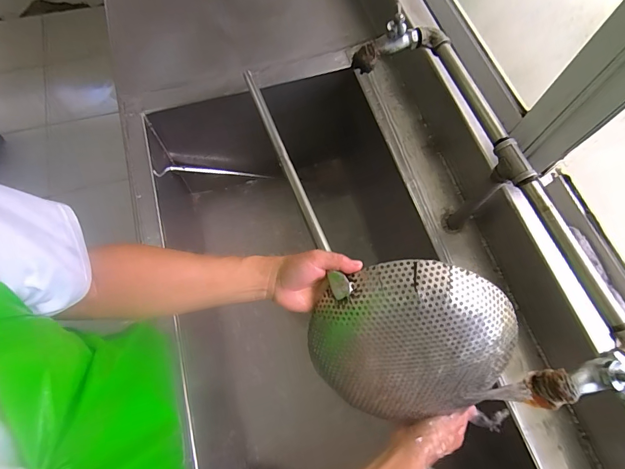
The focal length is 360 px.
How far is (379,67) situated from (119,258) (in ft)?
2.095

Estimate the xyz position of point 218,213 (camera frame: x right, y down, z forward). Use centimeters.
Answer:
(-28.0, -6.3, 107.8)

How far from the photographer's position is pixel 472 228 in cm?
65.0

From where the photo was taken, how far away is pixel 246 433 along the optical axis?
828 millimetres

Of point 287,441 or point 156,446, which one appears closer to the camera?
point 156,446

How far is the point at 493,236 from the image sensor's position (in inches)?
24.59

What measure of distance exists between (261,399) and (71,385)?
2.155 ft

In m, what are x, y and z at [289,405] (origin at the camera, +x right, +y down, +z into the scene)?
(-0.053, 0.400, 0.852)

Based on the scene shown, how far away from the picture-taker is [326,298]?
1.607ft

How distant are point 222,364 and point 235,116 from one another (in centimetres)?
59.1

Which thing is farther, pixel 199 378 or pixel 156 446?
pixel 199 378

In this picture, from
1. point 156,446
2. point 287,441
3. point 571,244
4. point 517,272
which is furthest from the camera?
point 287,441

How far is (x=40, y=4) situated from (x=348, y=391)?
2370 mm

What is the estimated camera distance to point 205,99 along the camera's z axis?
75.9 centimetres

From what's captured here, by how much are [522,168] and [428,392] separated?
0.312 m

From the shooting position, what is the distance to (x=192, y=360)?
2.904 ft

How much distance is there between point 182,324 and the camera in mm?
903

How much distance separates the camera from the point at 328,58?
0.812 m

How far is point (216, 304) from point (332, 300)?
0.152 meters

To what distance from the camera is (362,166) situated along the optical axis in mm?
962

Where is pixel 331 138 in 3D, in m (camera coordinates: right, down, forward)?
(0.049, -0.240, 0.907)

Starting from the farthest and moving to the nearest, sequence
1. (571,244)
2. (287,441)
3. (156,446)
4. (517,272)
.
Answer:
1. (287,441)
2. (517,272)
3. (571,244)
4. (156,446)

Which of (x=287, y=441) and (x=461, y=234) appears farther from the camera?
(x=287, y=441)
